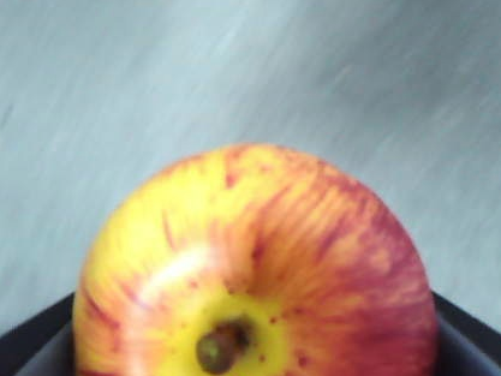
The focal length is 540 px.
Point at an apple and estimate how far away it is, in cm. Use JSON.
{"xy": [252, 297], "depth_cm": 8.7}
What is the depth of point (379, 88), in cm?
26.0
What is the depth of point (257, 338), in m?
0.087
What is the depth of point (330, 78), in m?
0.258
